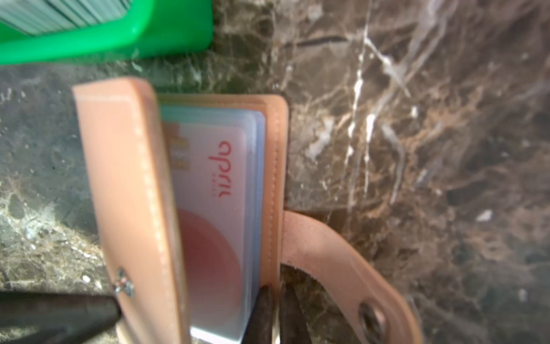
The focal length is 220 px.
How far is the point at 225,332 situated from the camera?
0.313ft

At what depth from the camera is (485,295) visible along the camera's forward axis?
75mm

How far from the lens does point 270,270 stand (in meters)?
0.090

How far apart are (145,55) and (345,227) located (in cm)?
9.8

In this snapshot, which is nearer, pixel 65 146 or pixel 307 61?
pixel 307 61

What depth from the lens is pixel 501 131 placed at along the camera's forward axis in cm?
6.6

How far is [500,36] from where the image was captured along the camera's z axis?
6.2 centimetres

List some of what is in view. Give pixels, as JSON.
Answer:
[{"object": "tan leather folding card holder", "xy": [122, 189]}]

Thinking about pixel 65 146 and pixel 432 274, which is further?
pixel 65 146

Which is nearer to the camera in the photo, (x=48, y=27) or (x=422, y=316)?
(x=48, y=27)

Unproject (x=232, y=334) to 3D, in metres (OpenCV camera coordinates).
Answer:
(-0.018, 0.065, 0.095)

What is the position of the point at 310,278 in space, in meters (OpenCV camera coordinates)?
(0.015, 0.041, 0.092)

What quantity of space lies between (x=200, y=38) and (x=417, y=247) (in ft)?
0.338

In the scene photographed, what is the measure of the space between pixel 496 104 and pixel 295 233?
75 millimetres

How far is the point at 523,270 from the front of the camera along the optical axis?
7.1 cm

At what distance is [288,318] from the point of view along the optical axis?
7.6 centimetres

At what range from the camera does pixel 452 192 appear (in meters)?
0.073

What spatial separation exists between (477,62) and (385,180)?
41mm
